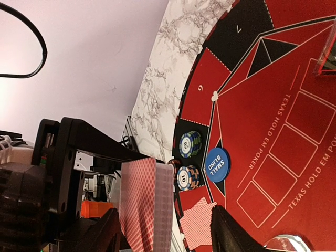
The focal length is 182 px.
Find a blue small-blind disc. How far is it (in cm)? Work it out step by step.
Position in the image: (216, 164)
Edges: (217, 147), (217, 183)
Apparent span = 183 − 147 = 36 px
Real span ≈ 4.9 cm
Distance from the camera = focal length × real span ÷ apparent span = 182 × 4.9 ÷ 36 = 24.8 cm
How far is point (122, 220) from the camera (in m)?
0.13
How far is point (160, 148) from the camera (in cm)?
41.3
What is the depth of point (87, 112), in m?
0.67
